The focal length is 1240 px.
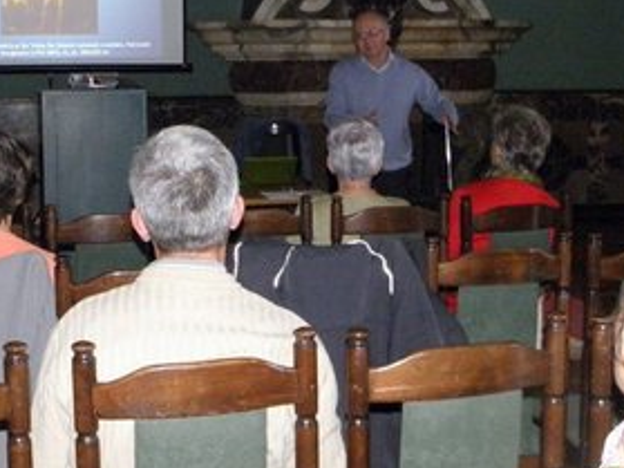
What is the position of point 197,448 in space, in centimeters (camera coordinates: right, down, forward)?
(-17, 32, 188)

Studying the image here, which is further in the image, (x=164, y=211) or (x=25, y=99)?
(x=25, y=99)

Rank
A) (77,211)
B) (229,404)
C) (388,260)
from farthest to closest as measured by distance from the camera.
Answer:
(77,211), (388,260), (229,404)

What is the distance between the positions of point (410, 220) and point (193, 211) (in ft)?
4.92

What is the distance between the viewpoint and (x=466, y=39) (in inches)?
306

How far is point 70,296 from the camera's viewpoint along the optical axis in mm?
2571

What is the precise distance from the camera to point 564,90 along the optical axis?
939cm

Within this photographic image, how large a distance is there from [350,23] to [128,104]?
1.47 metres

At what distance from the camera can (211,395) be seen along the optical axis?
6.04 feet

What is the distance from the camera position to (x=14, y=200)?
111 inches

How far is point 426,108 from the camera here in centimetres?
626

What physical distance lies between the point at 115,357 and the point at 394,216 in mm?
1677

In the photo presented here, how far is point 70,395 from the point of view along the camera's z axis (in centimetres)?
200

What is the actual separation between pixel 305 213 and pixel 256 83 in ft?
13.9

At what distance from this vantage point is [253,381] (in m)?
1.87

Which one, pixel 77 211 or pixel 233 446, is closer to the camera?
pixel 233 446

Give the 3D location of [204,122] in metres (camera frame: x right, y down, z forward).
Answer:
(-0.75, -0.78, 8.58)

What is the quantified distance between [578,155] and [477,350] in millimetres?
7561

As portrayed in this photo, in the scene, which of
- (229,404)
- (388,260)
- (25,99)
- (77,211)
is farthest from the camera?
(25,99)

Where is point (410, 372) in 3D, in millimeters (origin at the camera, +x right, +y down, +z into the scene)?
(154, 217, 1995)

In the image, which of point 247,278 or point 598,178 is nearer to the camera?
point 247,278

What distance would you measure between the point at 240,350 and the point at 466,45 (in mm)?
6026

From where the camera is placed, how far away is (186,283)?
82.6 inches
